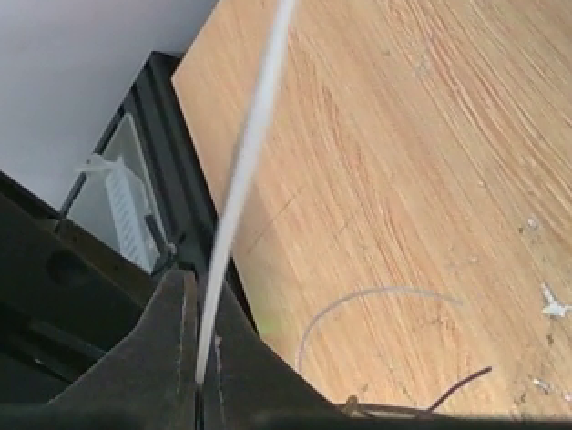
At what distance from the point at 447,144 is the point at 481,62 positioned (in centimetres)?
4.5

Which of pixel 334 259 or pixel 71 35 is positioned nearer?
pixel 334 259

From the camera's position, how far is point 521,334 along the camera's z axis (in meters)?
0.331

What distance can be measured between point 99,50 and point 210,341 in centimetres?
61.5

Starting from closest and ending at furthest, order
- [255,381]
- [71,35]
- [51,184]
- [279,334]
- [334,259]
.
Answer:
[255,381], [334,259], [279,334], [71,35], [51,184]

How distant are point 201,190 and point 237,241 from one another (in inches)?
2.78

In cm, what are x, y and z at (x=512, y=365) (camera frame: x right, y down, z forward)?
(10.1, 6.7, 33.2)

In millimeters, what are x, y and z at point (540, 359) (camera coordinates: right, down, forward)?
(109, 63, 322)

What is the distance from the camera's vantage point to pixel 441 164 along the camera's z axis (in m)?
0.383

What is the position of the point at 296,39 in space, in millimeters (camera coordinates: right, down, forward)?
(6, -124, 507)

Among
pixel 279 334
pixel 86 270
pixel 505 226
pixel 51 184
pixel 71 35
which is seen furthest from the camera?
pixel 51 184

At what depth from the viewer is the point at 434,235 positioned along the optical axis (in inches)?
14.96

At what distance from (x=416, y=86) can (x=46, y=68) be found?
0.401 meters

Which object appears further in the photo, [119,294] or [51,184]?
[51,184]

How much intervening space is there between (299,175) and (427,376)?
16.6cm

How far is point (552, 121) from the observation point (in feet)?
1.103

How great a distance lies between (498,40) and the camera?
1.206 ft

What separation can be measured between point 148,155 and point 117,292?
50.4 cm

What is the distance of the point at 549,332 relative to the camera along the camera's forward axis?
0.321 metres

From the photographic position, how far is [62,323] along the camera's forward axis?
0.154m

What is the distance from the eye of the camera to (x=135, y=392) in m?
0.082

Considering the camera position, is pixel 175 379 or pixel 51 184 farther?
pixel 51 184

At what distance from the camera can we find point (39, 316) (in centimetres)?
15.1
